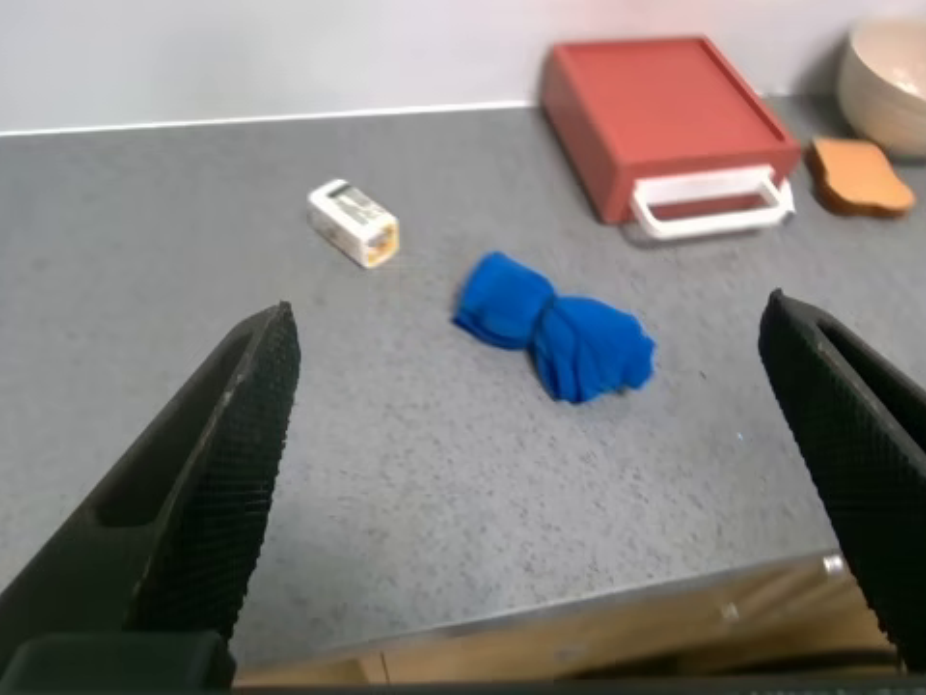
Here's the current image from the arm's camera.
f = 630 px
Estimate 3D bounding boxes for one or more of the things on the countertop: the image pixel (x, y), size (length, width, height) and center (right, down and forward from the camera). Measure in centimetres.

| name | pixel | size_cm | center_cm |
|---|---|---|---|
| blue cloth | [581, 350] | [16.5, 6.5, 5.9] | [6.9, -1.0, 50.8] |
| white battery | [357, 226] | [8.1, 4.4, 4.4] | [-10.2, -11.1, 57.9] |

